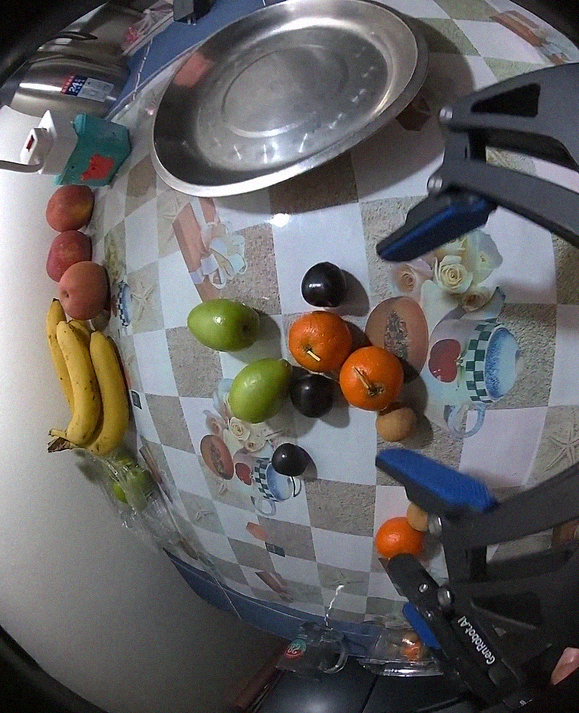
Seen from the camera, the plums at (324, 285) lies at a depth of fifteen centimetres.
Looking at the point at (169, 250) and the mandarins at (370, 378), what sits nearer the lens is the mandarins at (370, 378).
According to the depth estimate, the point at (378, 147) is thirteen centimetres from the camera.
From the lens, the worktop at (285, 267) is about seventeen centimetres away.
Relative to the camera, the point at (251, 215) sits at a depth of seventeen centimetres.
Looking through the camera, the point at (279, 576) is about twenty-eight centimetres away.
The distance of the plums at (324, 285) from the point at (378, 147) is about ten centimetres.
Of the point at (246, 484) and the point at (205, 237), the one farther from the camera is the point at (246, 484).
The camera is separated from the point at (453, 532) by six centimetres.
